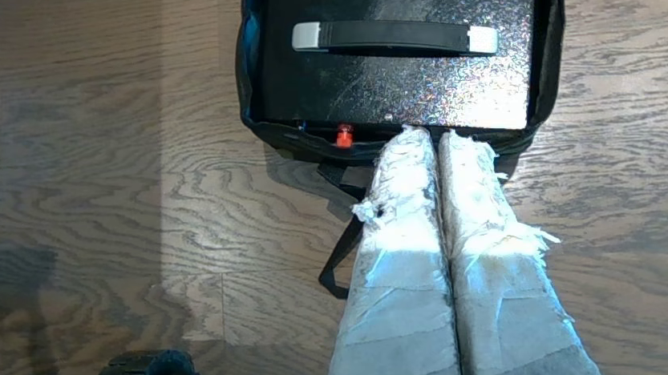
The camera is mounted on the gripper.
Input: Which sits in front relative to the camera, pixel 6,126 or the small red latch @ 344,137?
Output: The small red latch @ 344,137 is closer to the camera.
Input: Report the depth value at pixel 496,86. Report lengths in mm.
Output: Estimated at 460 millimetres.
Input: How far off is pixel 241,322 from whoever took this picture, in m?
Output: Roughly 0.65 metres from the viewpoint.
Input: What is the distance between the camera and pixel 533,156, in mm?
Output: Pixel 533,156 sits about 587 millimetres away.
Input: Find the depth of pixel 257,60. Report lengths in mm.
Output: The depth is 512 millimetres.
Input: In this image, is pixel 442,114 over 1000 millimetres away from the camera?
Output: no
